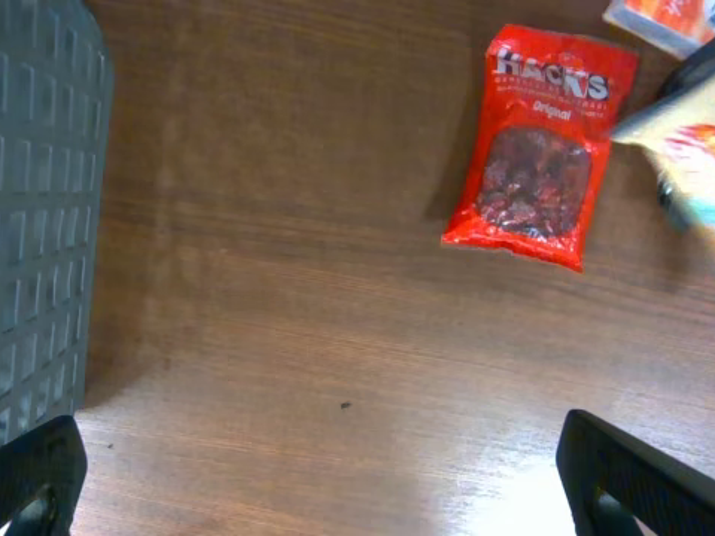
Does a 5 centimetres opening suffice to grasp the snack bag seen at x=559, y=75 across its width? True or false?
False.
how long the snack bag seen at x=559, y=75 is? Answer in a sentence.
The length of the snack bag seen at x=559, y=75 is about 16 centimetres.
Work out how far the snack bag seen at x=559, y=75 is from the camera's viewpoint. Answer in a sentence.
Relative to the camera, the snack bag seen at x=559, y=75 sits at a depth of 35 centimetres.
